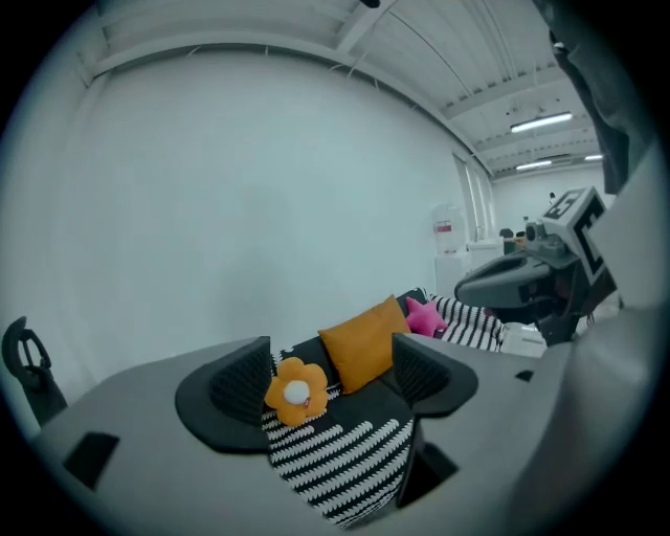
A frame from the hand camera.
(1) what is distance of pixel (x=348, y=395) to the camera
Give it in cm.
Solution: 67.1
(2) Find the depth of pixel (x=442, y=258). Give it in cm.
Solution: 133.4
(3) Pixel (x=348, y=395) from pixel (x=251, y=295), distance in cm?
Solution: 70.1
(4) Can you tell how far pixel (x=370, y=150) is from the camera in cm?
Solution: 102.4
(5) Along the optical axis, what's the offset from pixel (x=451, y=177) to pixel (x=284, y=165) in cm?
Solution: -95.9
